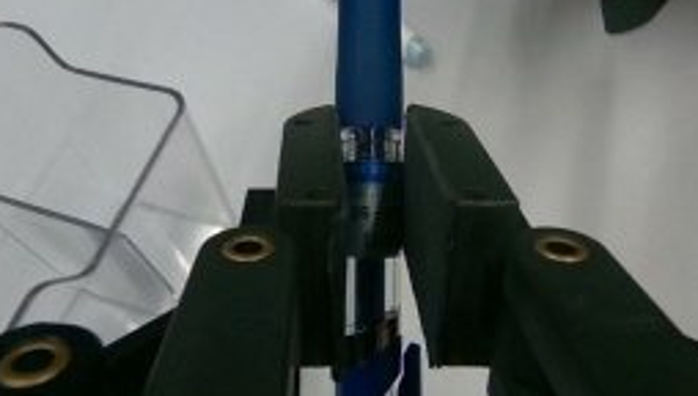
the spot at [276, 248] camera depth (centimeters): 7
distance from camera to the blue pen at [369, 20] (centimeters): 10
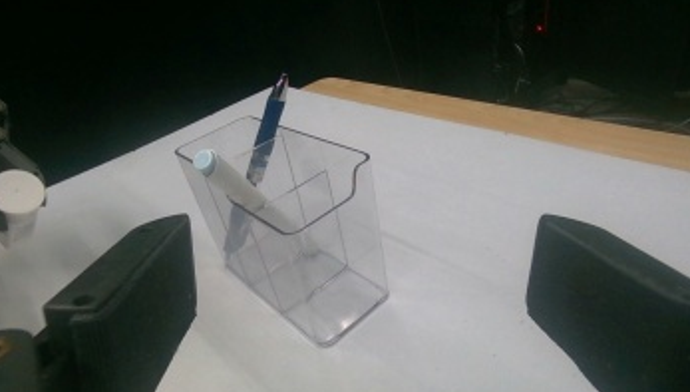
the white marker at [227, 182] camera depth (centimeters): 21
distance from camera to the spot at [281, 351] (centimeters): 26
